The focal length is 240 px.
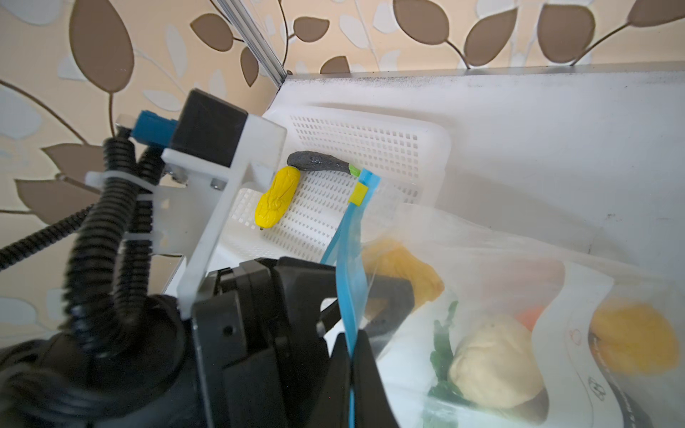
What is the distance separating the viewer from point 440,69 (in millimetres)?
502

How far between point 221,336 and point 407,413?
0.869 feet

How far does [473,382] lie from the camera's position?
22.1cm

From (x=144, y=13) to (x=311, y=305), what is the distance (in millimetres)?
642

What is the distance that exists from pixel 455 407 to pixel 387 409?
23.1 centimetres

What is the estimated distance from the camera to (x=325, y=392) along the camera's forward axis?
6.6 cm

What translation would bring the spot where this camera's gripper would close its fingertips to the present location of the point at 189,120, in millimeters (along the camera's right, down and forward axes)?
(-70, -86, 11)

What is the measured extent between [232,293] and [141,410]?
0.047m

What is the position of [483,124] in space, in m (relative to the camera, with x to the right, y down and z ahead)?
(0.221, -0.130, 0.401)

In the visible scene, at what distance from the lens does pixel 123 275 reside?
92 millimetres

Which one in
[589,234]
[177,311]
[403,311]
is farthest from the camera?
[589,234]

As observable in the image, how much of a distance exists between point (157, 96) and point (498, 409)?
71.2 cm

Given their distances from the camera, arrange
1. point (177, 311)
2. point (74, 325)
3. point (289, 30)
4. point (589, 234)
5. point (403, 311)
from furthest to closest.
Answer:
point (289, 30), point (589, 234), point (403, 311), point (177, 311), point (74, 325)

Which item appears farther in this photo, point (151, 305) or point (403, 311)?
point (403, 311)

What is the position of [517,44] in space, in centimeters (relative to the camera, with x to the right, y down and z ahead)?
(28.5, -26.2, 41.1)

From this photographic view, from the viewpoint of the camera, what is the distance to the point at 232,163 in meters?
0.110

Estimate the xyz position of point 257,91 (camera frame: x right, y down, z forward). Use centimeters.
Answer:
(-27.0, -31.3, 69.2)

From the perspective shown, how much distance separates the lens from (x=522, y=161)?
0.356 meters

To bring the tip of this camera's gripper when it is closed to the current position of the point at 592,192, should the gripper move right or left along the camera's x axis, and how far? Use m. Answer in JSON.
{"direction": "right", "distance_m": 0.311}

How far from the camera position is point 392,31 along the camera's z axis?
479 millimetres

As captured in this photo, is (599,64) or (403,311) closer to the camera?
(403,311)

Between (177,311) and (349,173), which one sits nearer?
(177,311)

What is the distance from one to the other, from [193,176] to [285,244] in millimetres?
349

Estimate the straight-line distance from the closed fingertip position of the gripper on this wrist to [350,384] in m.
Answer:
0.023

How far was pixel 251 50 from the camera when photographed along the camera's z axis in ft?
2.120

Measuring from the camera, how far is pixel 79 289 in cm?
6.8

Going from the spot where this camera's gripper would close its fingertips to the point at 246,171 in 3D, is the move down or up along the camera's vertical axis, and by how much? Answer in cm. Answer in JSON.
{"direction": "up", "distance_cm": 6.6}
